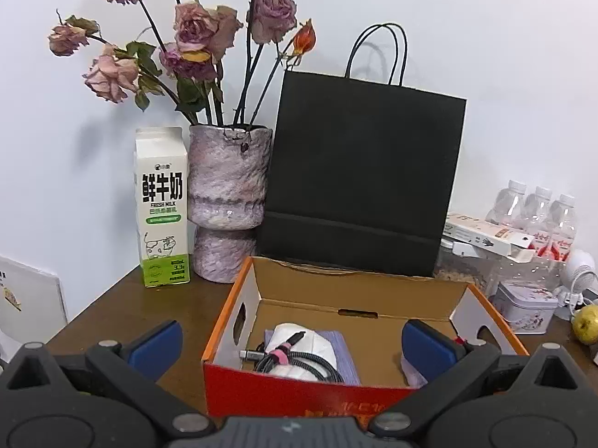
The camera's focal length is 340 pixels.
The span of the black paper bag at [364, 179] from edge to edge is 0.25m.
The distance from the camera to the milk carton at [162, 206] comes out to 0.46m.
The camera is separated from the purple cloth at [342, 345] by 0.41m.
In the real scene, the black paper bag at [364, 179] and the open cardboard box at [294, 396] are separated by 0.30m, point to point.
